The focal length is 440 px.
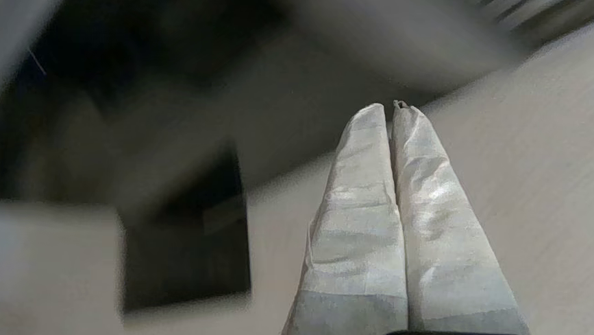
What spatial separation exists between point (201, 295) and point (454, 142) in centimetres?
36.1

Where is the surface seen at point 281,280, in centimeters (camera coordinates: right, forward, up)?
(-1.3, 43.6, -10.8)

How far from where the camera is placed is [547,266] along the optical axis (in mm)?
254

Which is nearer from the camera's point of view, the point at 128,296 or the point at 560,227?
the point at 560,227

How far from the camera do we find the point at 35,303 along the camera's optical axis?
41.59 inches

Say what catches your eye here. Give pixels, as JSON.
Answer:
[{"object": "blurred microwave", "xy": [344, 33]}]

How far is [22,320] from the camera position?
3.396 ft

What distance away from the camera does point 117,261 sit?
741 millimetres

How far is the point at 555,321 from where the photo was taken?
0.818 ft

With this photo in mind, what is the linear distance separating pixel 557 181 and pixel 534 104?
51 mm

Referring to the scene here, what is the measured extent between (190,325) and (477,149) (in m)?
0.415

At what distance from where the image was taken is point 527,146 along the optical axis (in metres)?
0.266

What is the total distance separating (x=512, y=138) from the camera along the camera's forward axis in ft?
0.897

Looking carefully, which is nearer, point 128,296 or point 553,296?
point 553,296

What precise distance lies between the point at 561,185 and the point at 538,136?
0.034 m

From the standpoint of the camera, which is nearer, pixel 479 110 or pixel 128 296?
pixel 479 110

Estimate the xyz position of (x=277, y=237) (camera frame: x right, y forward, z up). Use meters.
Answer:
(-0.018, 0.445, -0.068)

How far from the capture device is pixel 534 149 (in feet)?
0.861
